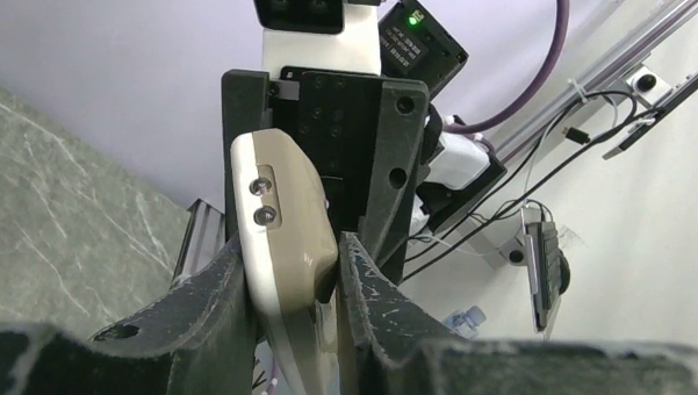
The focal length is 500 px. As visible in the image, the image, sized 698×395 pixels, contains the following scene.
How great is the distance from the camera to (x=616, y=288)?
1.222 metres

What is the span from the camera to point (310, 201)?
11.8 centimetres

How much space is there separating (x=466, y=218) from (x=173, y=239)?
0.481 meters

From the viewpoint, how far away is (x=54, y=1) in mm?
627

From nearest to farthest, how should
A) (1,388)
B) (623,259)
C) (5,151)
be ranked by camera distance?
(1,388), (5,151), (623,259)

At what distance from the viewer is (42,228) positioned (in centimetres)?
53.9

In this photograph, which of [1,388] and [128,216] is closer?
[1,388]

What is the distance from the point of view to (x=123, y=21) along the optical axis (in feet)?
2.140

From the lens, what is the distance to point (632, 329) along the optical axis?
1.296 metres

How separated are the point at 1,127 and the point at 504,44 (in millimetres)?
722

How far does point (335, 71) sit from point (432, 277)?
0.825 meters

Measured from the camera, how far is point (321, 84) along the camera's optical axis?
23.3 cm

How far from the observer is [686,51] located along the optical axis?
88.3cm

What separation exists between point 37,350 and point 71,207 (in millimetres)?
644

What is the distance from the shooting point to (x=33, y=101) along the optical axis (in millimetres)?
691

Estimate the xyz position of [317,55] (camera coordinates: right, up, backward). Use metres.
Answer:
(-0.016, 0.069, -0.242)

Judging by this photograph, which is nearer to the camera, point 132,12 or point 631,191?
point 132,12

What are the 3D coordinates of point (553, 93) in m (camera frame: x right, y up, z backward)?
(0.338, 0.173, -0.844)

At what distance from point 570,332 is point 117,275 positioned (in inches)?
42.99

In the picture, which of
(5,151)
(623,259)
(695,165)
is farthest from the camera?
(623,259)

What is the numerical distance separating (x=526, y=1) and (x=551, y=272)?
406 millimetres

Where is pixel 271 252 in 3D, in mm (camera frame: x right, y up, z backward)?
(-17, -12, -109)
